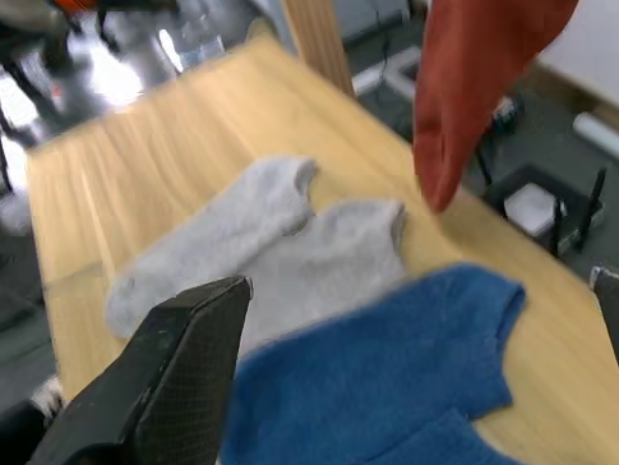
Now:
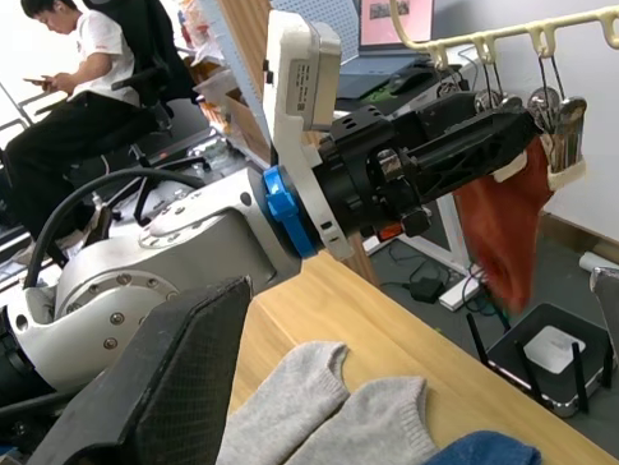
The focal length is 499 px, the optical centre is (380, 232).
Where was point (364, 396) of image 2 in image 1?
[331, 217]
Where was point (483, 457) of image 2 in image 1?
[460, 292]
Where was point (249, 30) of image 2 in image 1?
out of view
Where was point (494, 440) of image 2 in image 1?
[475, 274]
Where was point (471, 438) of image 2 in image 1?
[449, 272]
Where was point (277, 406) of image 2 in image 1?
[231, 221]
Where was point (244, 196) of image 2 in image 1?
out of view
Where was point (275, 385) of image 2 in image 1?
[230, 198]
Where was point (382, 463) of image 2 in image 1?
[345, 286]
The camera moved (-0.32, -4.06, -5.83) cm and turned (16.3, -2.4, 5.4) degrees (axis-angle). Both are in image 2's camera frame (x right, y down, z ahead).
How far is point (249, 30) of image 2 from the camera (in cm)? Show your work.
Same point in image 1: out of view, so can't triangulate
Depth by eye ≈ 50.7 cm
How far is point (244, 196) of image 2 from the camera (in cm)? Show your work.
Same point in image 1: out of view, so can't triangulate
Depth by eye ≈ 24.1 cm
